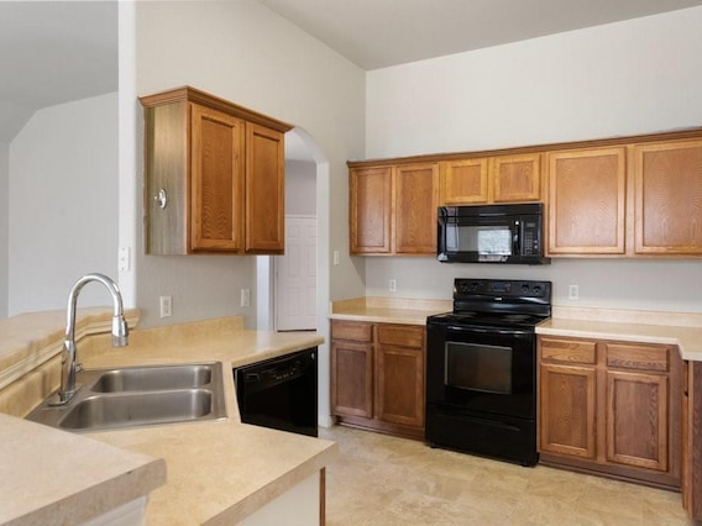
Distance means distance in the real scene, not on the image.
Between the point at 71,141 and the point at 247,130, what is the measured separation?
361 cm

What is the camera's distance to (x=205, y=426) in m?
1.48

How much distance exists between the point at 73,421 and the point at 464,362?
2.47 meters

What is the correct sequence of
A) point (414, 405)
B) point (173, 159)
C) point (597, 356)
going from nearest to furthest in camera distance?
point (173, 159), point (597, 356), point (414, 405)

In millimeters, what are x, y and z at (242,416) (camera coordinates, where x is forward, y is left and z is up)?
(2330, 490, -698)

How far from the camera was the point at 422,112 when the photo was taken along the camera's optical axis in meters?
4.42

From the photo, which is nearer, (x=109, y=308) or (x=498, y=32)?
(x=109, y=308)

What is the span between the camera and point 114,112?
5.22m

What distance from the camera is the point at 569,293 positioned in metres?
3.78

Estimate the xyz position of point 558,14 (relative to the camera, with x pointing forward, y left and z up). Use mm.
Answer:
(3524, -1440, 1731)

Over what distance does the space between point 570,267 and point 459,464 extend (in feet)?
5.40

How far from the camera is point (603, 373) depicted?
3078mm

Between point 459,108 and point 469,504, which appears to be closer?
point 469,504

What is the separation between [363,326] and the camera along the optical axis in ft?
13.0

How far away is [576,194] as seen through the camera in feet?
11.3

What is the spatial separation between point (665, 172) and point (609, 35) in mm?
1197

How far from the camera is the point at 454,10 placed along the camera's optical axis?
3.50 metres

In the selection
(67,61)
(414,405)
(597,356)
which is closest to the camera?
(597,356)

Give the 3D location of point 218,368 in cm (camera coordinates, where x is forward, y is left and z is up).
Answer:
(222, 57, -46)

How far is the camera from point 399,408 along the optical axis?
3.81 metres

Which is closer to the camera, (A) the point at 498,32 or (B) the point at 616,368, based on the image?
(B) the point at 616,368

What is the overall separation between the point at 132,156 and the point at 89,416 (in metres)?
1.42

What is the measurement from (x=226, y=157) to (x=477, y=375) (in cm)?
213
